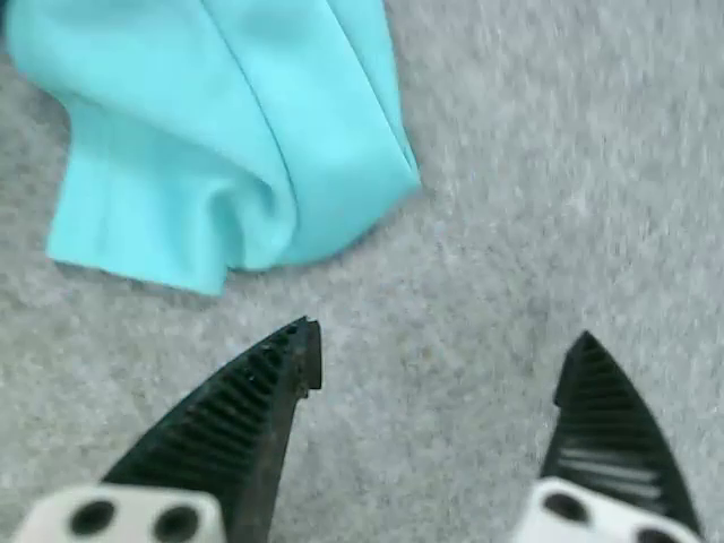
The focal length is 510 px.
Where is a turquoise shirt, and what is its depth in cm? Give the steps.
Position in the image: (226, 136)
Opposite edges: (70, 147), (410, 147)
Apparent span = 410 − 70 = 340 px
Actual span ≈ 13.1 cm
Depth = focal length × actual span ÷ apparent span = 510 × 13.1 ÷ 340 = 19.6 cm
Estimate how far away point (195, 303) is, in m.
0.211
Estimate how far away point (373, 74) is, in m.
0.212
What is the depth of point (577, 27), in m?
0.235
